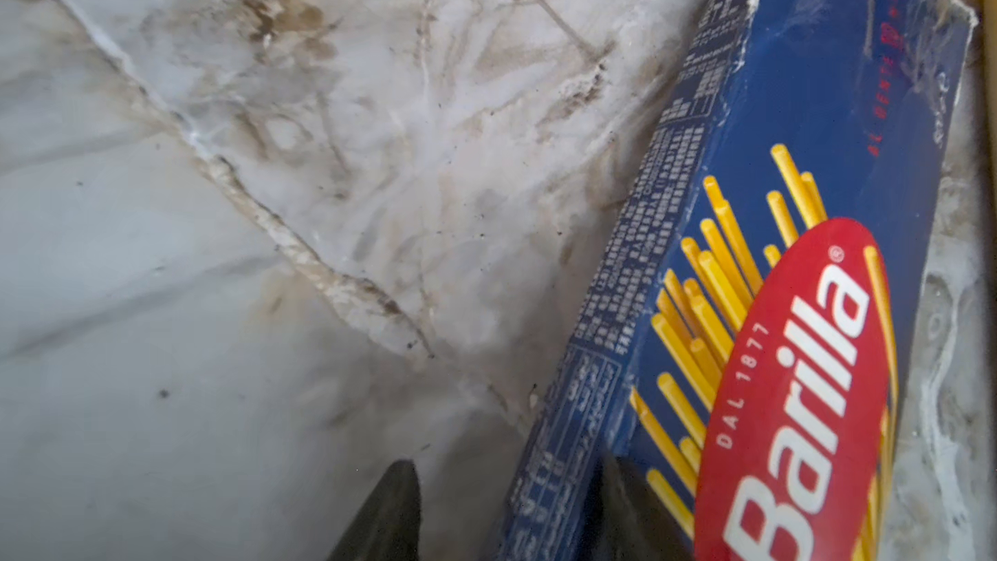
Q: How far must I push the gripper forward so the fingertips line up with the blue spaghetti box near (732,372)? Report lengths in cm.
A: 1.0 centimeters
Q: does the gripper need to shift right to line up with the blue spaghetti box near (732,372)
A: Yes
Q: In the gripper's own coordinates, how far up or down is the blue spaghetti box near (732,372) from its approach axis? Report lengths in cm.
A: Up 2.1 centimeters
